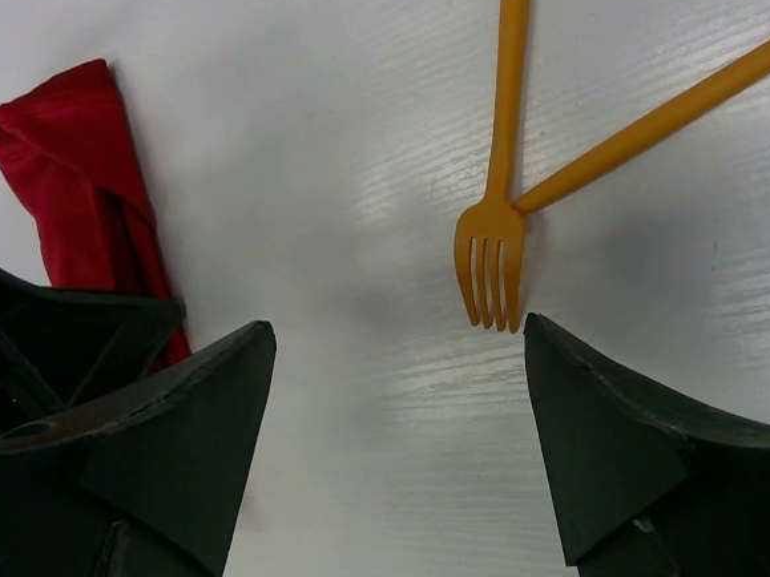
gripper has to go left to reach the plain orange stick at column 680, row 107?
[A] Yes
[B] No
[B] No
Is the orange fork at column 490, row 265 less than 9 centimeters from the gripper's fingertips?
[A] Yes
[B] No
[A] Yes
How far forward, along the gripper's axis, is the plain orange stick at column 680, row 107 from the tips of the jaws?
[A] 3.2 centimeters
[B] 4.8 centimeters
[B] 4.8 centimeters
